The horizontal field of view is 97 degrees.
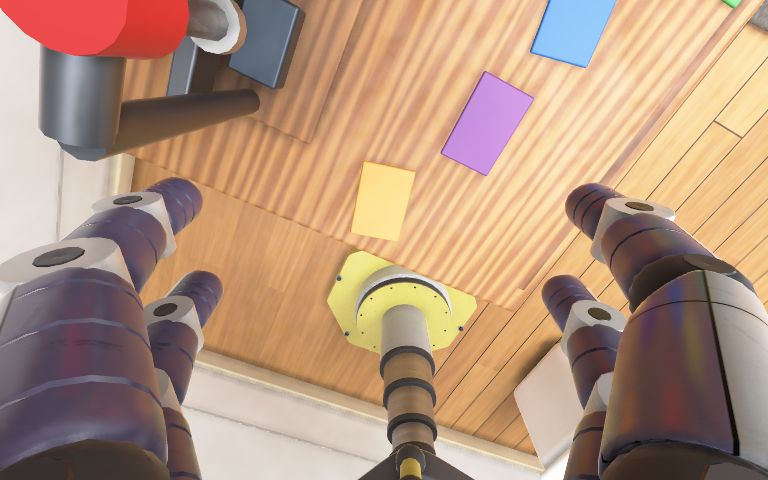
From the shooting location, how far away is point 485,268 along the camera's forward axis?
43.6 centimetres

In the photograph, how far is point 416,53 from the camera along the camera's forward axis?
12.99 inches

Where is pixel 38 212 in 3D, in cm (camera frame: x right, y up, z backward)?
(-90.6, 7.2, -89.1)

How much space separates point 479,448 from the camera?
5.678ft

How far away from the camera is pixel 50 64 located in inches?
5.04

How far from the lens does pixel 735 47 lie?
3.299 ft

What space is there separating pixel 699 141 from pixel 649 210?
4.557ft

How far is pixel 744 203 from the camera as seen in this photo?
1220mm

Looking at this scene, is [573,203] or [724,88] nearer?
[573,203]

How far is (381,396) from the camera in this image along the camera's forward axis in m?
1.662

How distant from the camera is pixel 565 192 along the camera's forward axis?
0.391 m

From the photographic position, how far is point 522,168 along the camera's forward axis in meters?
0.379

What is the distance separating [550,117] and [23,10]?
0.385 m

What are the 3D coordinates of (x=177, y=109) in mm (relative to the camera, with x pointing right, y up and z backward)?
(-125, 79, -205)

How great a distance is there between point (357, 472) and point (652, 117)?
154.2 centimetres

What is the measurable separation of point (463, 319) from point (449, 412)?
62.8 cm

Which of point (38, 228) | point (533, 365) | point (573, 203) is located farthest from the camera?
point (533, 365)

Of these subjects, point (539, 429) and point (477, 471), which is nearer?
point (539, 429)

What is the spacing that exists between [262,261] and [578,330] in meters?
1.294

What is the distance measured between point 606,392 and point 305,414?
1.601 metres

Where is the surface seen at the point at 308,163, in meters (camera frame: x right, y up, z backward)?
(-0.084, 0.085, -0.377)

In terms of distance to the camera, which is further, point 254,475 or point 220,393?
point 220,393

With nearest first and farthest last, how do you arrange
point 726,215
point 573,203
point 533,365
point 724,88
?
point 573,203 < point 724,88 < point 726,215 < point 533,365
